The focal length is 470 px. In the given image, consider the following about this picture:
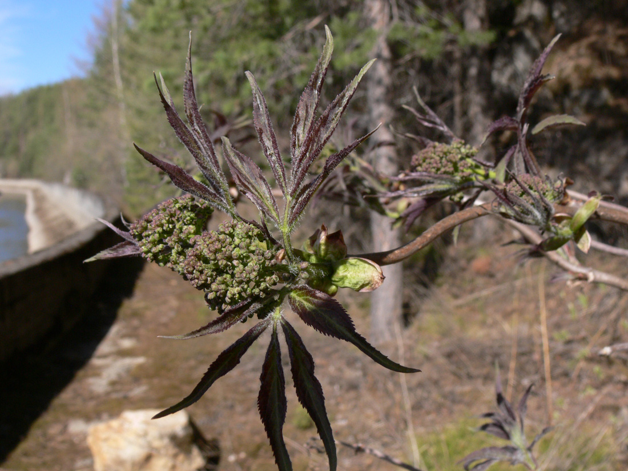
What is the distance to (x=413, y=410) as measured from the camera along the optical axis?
5.38 m

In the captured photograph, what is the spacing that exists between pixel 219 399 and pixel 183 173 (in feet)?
20.3

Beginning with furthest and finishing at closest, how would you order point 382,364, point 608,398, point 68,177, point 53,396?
point 68,177
point 53,396
point 608,398
point 382,364

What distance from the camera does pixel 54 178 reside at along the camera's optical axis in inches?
1927

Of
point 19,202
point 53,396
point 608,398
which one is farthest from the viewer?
point 19,202

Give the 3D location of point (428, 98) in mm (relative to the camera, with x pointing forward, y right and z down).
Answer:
(7238, 1752, -2098)

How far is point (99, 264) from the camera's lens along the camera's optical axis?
10.5 m

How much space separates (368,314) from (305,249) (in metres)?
7.50

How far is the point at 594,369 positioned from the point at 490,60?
5279 millimetres

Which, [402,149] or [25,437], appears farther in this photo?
[402,149]

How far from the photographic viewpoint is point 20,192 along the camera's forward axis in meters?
43.6

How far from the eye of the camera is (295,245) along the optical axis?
884 cm

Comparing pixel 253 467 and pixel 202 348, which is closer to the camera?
pixel 253 467

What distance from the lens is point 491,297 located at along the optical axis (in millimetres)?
6824

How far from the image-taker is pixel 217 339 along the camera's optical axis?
8.05 m

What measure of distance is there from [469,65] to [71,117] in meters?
58.5

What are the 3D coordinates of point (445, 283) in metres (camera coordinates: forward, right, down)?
(7.64, 2.12, 0.77)

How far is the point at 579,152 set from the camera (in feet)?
23.0

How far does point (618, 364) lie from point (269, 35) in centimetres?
655

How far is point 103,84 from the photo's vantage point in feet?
96.0

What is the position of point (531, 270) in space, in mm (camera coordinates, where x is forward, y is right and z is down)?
(6570, 3019, 492)

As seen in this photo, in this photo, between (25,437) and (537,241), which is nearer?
(537,241)

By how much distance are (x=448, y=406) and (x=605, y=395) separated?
1579 millimetres
